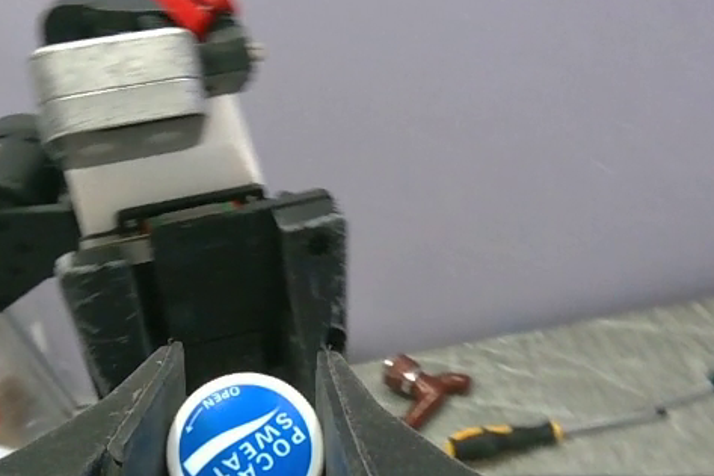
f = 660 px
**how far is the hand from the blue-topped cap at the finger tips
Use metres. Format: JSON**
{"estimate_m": 0.038}

